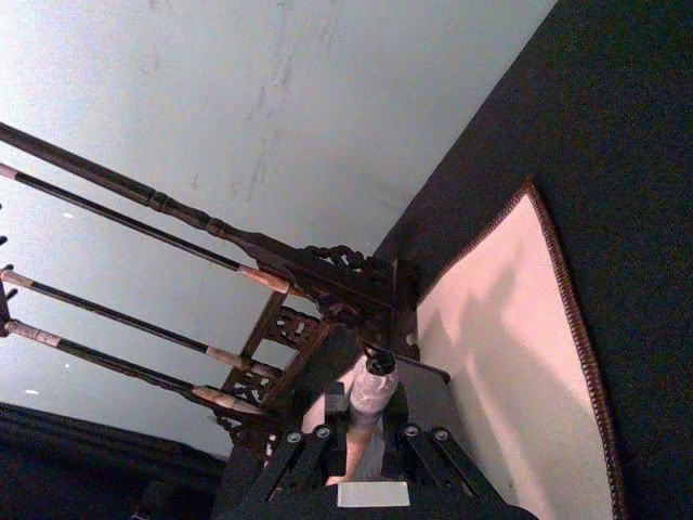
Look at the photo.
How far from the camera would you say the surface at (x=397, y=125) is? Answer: ~40.1 centimeters
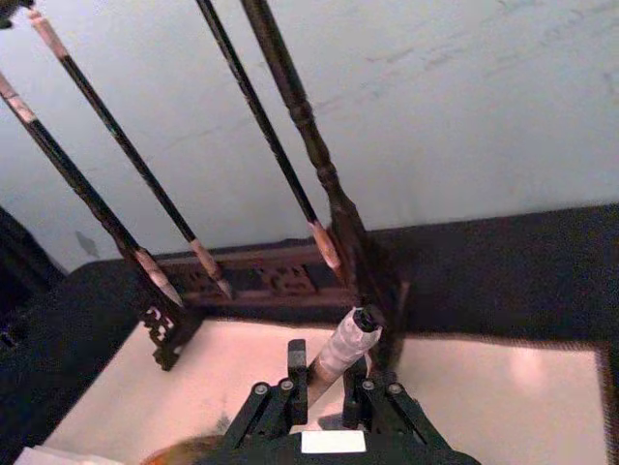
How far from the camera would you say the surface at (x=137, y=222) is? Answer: ~67.1 centimeters
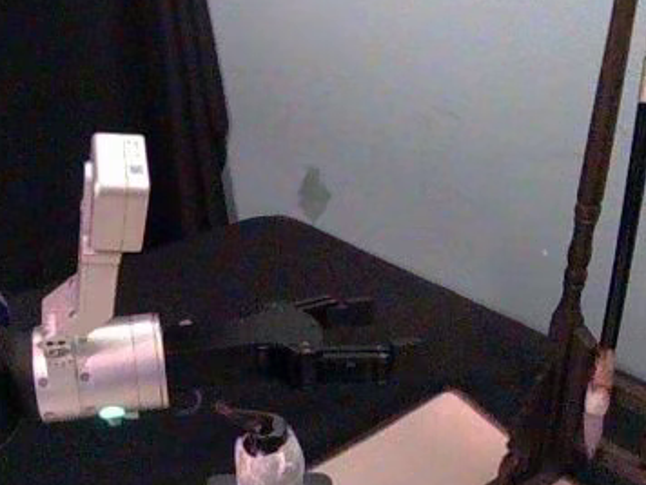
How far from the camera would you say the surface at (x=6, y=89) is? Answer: ~85.6 centimeters
